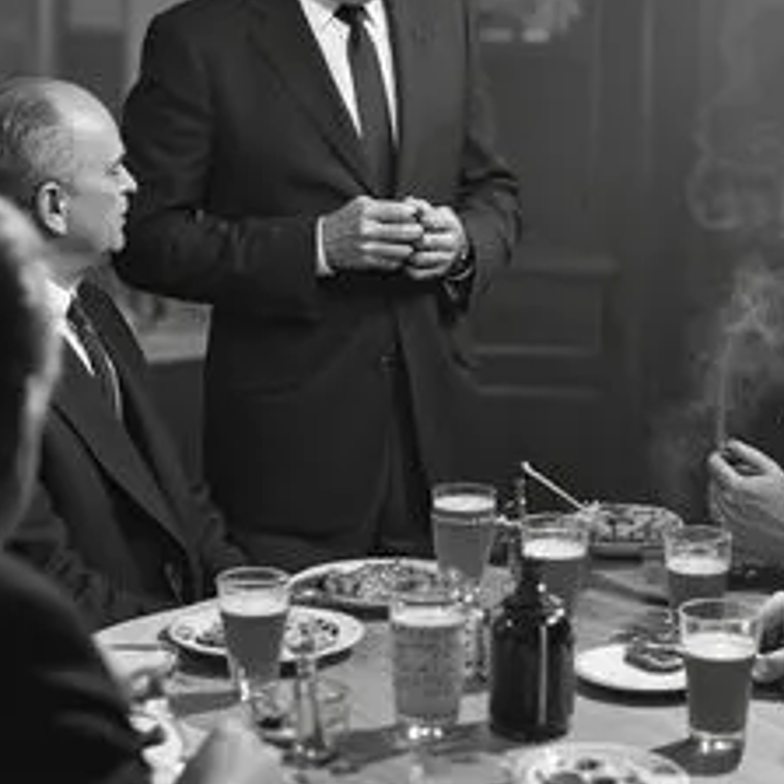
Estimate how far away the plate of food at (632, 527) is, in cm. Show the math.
Edges: (585, 517), (679, 517)
Real size ≈ 13.0 cm
Apparent size = 679 - 585 = 94 px
Focal length ≈ 2060 px
Distance from the camera = focal length · real size / apparent size = 2060 · 13.0 / 94 = 284.9 cm
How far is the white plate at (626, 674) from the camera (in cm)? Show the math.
Edges: (574, 660), (685, 679)
Real size ≈ 12.7 cm
Apparent size = √((685 - 574)² + (679 - 660)²) = 113 px
Distance from the camera = focal length · real size / apparent size = 2060 · 12.7 / 113 = 231.5 cm
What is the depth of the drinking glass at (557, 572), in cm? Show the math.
Edges: (573, 515), (573, 621)
Real size ≈ 12.7 cm
Apparent size = 621 - 515 = 106 px
Distance from the camera = focal length · real size / apparent size = 2060 · 12.7 / 106 = 246.8 cm
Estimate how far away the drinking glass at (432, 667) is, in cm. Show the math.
Edges: (425, 571), (434, 740)
Real size ≈ 17.7 cm
Apparent size = √((434 - 425)² + (740 - 571)²) = 169 px
Distance from the camera = focal length · real size / apparent size = 2060 · 17.7 / 169 = 215.8 cm
